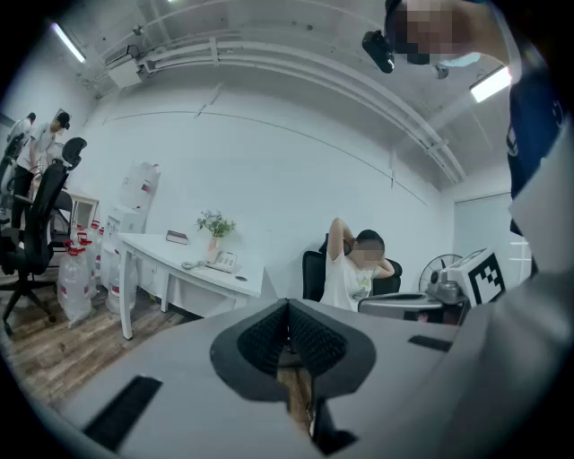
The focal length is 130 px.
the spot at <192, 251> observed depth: 0.83 m
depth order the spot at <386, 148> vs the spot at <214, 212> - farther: the spot at <386, 148>
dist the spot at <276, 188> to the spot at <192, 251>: 0.88 m
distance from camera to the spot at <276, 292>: 1.17 m
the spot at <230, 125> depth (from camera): 1.23 m
